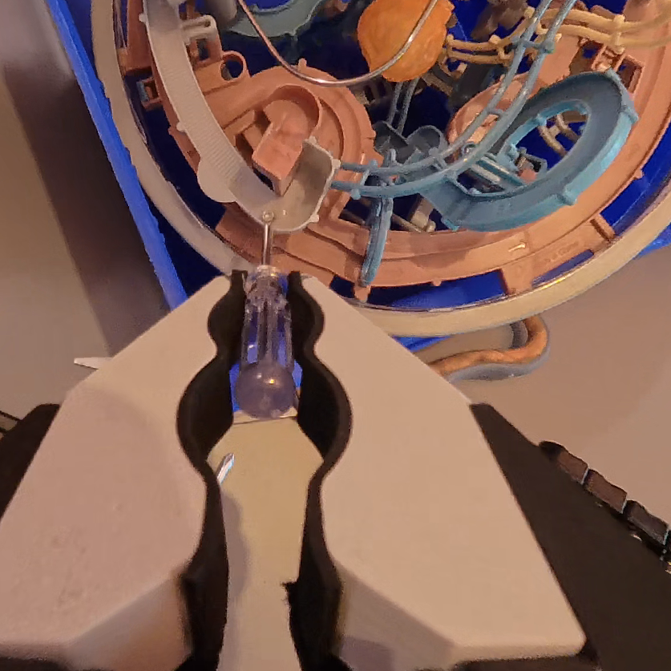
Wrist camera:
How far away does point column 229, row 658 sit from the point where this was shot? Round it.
roughly 24cm
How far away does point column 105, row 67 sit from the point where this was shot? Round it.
roughly 19cm
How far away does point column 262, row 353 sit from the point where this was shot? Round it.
roughly 12cm
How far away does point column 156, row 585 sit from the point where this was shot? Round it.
roughly 7cm
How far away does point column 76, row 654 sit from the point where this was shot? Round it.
roughly 6cm
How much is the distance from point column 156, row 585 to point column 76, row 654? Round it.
roughly 1cm
